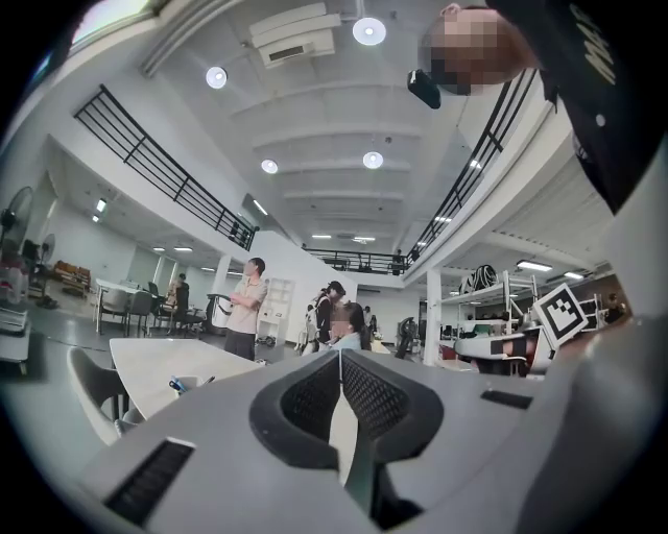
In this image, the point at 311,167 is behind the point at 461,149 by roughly 1.8 m.
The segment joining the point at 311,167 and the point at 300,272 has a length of 3.6 m.
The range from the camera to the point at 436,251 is 3.0 m.
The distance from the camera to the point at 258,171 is 4.8 m.
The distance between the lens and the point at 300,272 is 4.4 m.
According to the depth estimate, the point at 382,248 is 8.7 m from the camera.
